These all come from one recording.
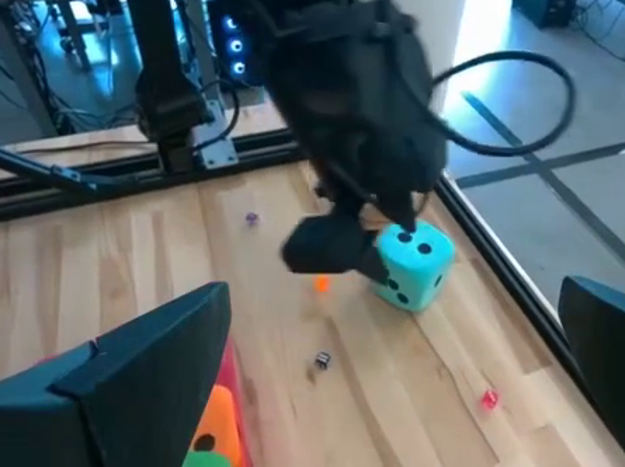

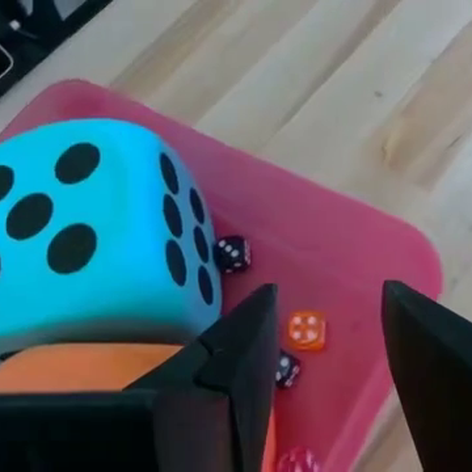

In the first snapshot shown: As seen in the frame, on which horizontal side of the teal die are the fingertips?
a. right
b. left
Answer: b
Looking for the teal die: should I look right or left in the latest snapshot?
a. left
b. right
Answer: a
